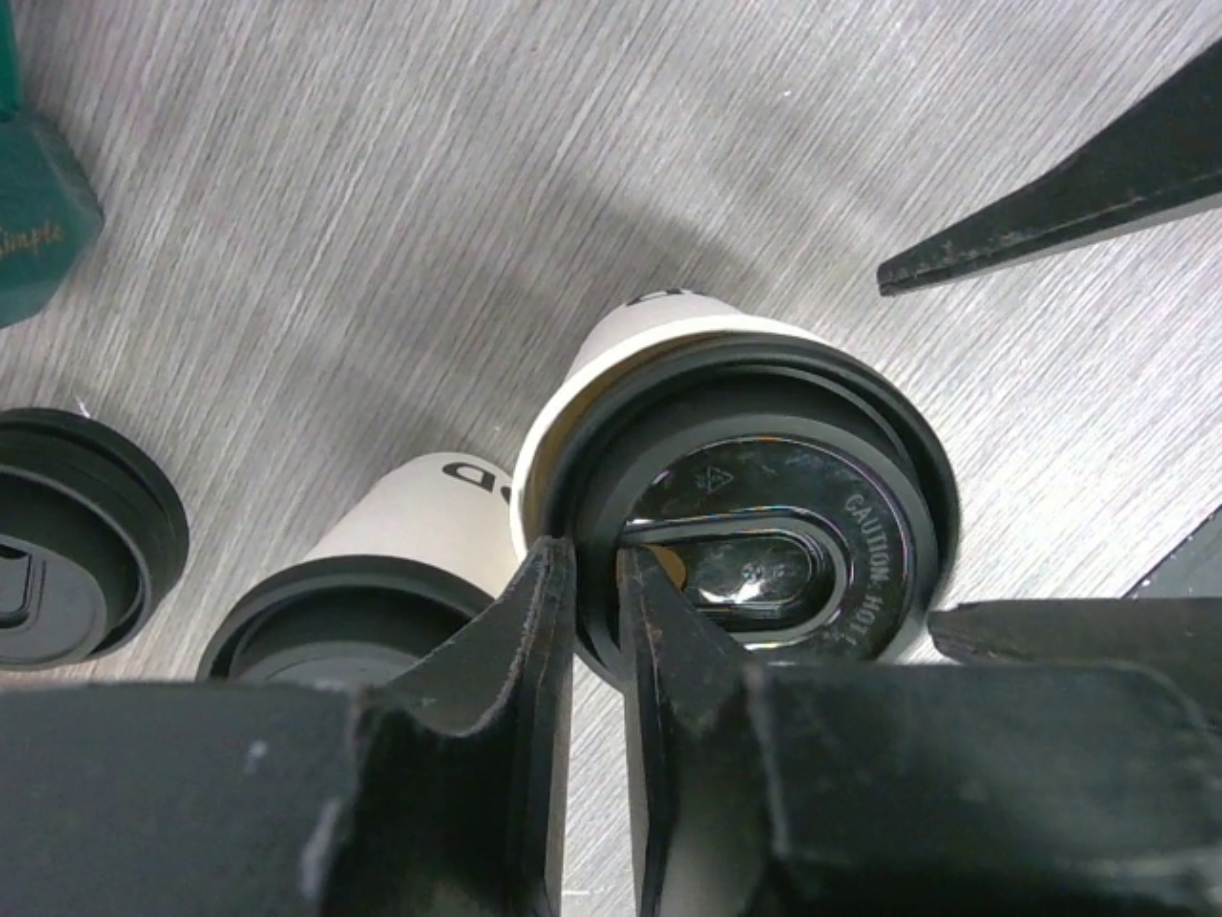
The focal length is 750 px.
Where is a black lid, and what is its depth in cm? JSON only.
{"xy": [96, 539], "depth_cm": 24.5}
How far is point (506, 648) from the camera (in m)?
0.089
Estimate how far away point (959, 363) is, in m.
0.267
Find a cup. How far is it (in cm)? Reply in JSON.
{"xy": [711, 438], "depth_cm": 13.4}
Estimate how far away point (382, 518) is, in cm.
20.7
